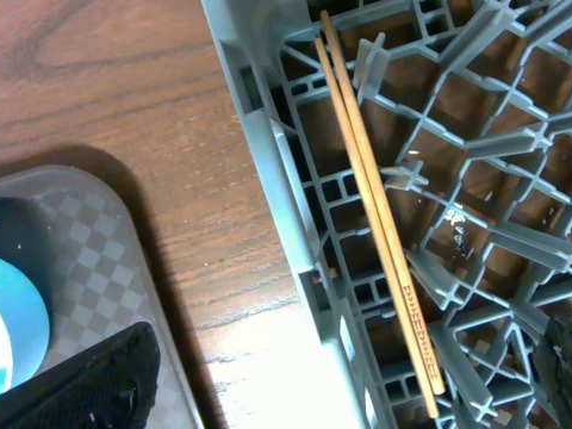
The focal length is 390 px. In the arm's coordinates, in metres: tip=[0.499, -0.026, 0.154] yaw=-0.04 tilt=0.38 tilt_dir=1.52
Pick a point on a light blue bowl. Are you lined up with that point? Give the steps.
Light blue bowl: pixel (5, 309)
Spot straight below the gripper: (341, 257)
Error right in the image ≈ -0.190 m
Error up in the image ≈ -0.027 m
Image right, in the arm's axes = (cos(yaw), sin(yaw)) = (cos(-0.04), sin(-0.04)) = (0.999, -0.040)
Image up, in the arm's axes = (-sin(yaw), cos(yaw)) = (0.040, 0.999)
Move = error right × image right + error up × image up = -0.190 × (0.999, -0.040) + (-0.027) × (0.040, 0.999) = (-0.191, -0.019) m
New position = tip + move = (0.499, -0.026) + (-0.191, -0.019) = (0.308, -0.045) m
Length of the move = √((-0.191)² + (-0.019)²) = 0.192 m
Lined up (within 0.02 m)? 0.192 ≥ 0.02, so no
